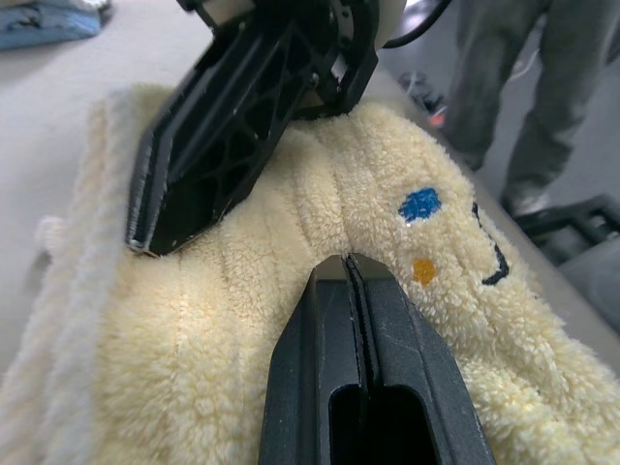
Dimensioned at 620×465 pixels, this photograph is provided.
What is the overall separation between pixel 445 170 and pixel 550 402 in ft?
0.199

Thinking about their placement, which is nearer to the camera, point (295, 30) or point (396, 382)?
point (396, 382)

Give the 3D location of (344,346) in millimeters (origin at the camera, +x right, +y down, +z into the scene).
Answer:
(6, 19, 64)

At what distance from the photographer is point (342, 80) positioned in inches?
5.38

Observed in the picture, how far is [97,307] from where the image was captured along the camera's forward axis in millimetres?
74

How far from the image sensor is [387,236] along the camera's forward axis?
0.323 ft

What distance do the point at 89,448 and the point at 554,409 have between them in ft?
0.261

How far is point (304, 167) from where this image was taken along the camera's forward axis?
4.67 inches

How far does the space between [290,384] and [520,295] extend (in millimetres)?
55

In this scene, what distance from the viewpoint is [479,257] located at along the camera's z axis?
88mm

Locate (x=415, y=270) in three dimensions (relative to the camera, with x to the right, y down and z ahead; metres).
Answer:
(0.025, 0.009, 0.091)

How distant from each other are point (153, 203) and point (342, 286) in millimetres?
48

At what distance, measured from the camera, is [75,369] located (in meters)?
0.065

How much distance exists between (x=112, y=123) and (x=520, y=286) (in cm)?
11.6

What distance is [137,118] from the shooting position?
11.2 cm

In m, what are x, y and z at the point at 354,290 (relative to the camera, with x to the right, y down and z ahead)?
(0.009, 0.011, 0.077)

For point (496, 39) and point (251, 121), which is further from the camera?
point (496, 39)

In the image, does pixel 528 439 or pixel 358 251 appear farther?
pixel 358 251

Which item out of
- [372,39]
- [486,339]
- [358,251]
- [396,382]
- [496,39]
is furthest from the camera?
[496,39]

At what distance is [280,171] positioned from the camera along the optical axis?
0.390ft

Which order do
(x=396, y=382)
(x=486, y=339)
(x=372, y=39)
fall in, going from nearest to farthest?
1. (x=396, y=382)
2. (x=486, y=339)
3. (x=372, y=39)

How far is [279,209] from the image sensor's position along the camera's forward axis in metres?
0.109

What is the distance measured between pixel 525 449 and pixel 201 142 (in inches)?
3.69
